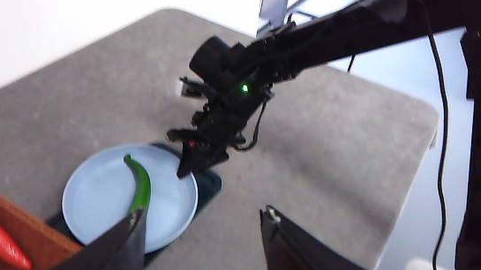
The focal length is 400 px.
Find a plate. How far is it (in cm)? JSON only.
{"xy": [99, 191], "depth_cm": 65.6}
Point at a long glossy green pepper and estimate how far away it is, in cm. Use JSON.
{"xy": [140, 200], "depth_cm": 63.8}
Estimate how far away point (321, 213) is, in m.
0.654
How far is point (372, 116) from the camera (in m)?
0.856
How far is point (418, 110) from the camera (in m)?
0.879
